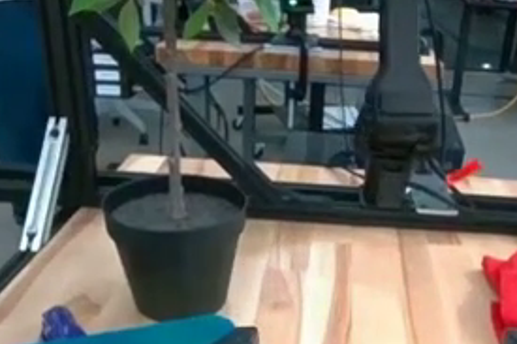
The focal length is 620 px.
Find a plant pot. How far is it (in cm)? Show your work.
Position in the image: (177, 252)
Edges: (117, 247), (235, 247)
Size in pixels = 235 - 117 = 118 px
True size ≈ 9.3 cm
Depth = focal length * true size / size in pixels = 620 * 9.3 / 118 = 48.9 cm
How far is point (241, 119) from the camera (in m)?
3.12
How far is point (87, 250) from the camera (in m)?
0.63
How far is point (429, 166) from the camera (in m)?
0.78
